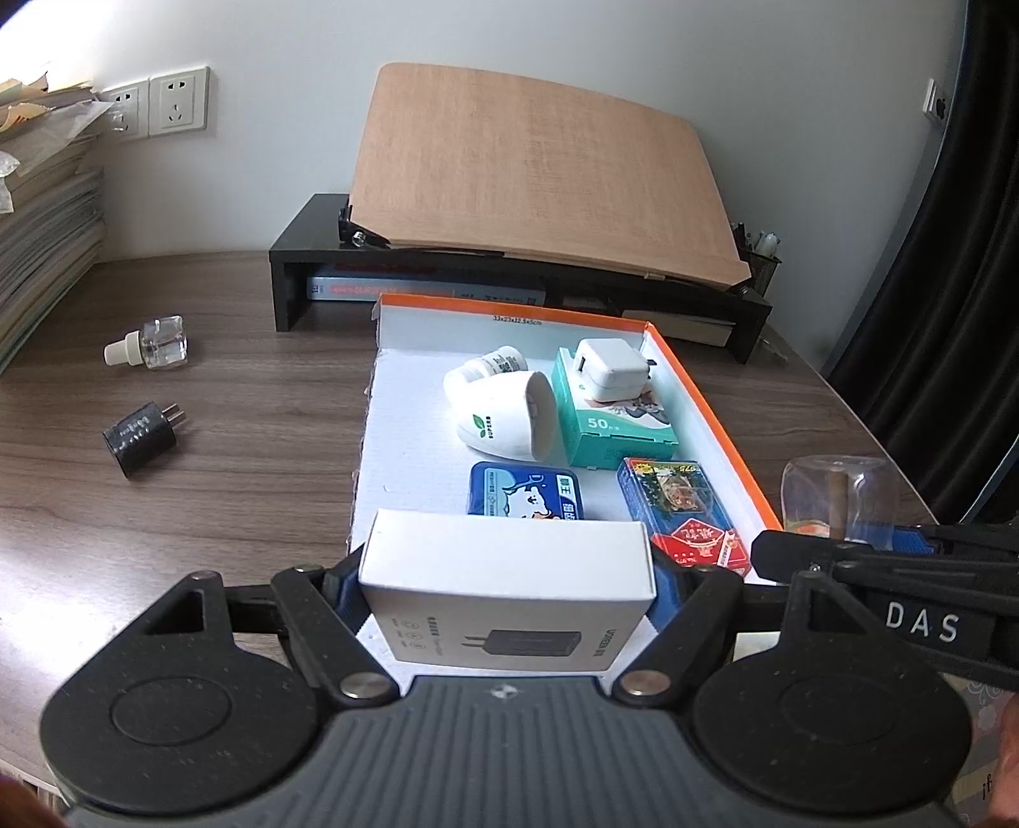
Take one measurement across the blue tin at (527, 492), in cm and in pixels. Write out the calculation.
Physical size ≈ 5.7 cm
Endpoints: (469, 487), (580, 497)
Apparent size = √((580 − 469)² + (497 − 487)²) = 111 px
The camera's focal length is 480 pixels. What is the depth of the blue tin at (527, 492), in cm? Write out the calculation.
Depth = focal length × physical size ÷ apparent size = 480 × 5.7 ÷ 111 = 24.6 cm
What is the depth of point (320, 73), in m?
0.383
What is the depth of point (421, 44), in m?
0.384
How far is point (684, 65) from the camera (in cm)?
42.6
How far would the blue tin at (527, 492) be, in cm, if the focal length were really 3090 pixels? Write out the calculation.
Depth = focal length × physical size ÷ apparent size = 3090 × 5.7 ÷ 111 = 158.7 cm
